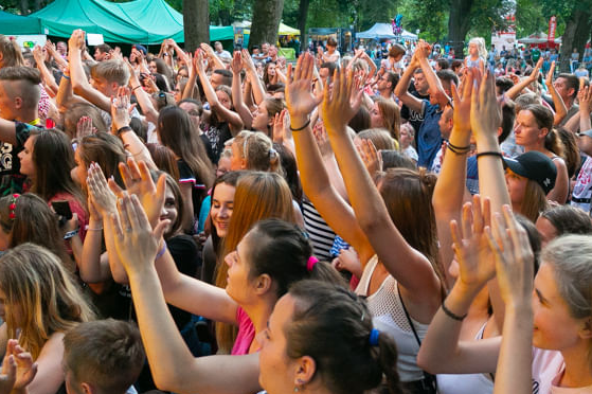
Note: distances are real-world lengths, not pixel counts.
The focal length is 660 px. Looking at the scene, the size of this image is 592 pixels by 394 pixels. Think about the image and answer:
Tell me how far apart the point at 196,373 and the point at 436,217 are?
126 cm

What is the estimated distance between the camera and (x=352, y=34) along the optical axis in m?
37.9

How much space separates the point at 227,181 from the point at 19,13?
2606 cm

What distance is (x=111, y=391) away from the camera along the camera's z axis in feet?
8.43

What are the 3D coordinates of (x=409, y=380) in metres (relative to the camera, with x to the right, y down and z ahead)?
(0.46, 0.75, 2.67)

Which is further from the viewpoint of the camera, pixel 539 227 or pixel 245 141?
pixel 245 141

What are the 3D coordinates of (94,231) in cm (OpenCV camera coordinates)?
(-105, 18, 355)

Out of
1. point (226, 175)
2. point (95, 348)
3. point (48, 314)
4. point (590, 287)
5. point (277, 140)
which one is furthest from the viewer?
point (277, 140)

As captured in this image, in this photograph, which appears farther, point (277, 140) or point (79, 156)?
point (277, 140)

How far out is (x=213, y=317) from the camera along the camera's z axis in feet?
9.62

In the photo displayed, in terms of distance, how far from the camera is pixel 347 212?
10.3 feet

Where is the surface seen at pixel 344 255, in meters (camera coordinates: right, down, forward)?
(0.25, 0.30, 3.33)

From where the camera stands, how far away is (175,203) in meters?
4.00

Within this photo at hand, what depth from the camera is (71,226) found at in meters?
3.88

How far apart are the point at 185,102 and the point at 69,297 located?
4.22m

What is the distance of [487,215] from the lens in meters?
2.07

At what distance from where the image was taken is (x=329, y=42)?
41.2 ft

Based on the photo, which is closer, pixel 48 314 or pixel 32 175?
pixel 48 314

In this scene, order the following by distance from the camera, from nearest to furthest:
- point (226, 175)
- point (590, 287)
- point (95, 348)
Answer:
point (590, 287), point (95, 348), point (226, 175)

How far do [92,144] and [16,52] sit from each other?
10.4ft

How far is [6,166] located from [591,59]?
2428 centimetres

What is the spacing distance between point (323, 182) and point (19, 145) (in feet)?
9.45

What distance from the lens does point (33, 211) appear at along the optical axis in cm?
360
